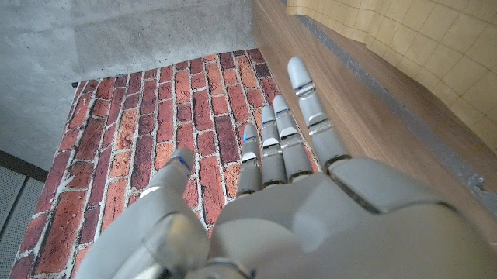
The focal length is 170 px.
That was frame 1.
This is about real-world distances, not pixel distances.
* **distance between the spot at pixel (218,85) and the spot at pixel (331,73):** 45.3 cm
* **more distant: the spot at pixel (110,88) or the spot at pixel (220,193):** the spot at pixel (110,88)
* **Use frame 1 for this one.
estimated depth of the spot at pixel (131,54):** 79.8 cm
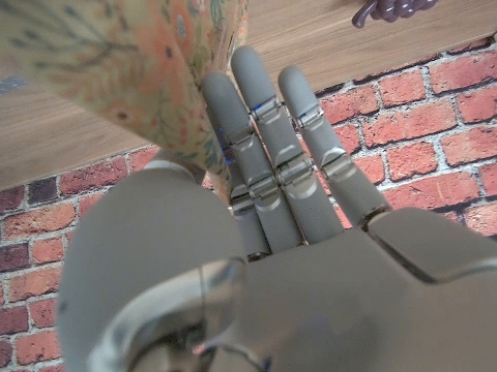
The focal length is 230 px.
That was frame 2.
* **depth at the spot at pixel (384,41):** 39.0 cm
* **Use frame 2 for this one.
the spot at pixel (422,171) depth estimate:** 44.1 cm
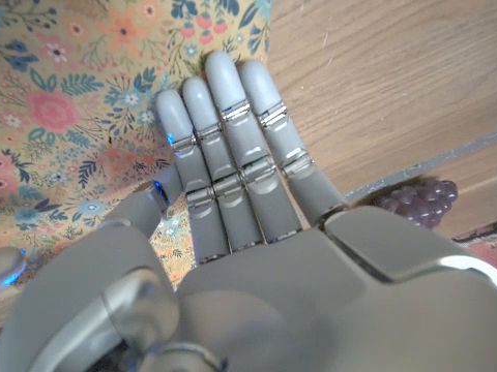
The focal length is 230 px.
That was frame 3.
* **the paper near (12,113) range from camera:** 9.6 cm
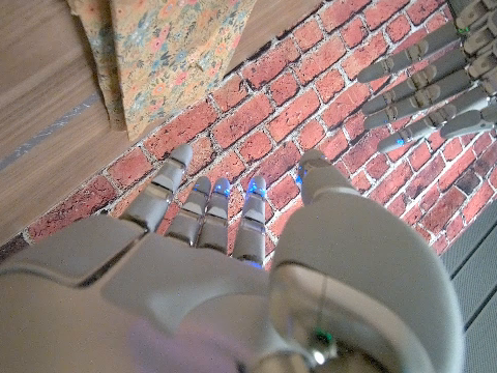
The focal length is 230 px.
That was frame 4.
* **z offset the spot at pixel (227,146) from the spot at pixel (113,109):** 26.9 cm
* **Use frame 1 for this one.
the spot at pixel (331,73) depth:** 35.9 cm
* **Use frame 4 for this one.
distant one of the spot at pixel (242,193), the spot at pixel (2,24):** the spot at pixel (242,193)
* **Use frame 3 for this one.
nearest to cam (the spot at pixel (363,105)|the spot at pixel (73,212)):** the spot at pixel (73,212)
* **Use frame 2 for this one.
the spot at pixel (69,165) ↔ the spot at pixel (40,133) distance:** 16.1 cm
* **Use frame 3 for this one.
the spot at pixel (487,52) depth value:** 21.8 cm
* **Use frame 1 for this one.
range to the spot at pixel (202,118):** 61.5 cm
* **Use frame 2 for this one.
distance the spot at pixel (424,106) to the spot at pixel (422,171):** 12.5 cm
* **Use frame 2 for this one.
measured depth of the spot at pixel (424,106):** 45.5 cm
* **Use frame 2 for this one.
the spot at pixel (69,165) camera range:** 56.6 cm
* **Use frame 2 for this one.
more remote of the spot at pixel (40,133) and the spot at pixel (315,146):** the spot at pixel (40,133)
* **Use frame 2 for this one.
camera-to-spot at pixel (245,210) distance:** 11.0 cm
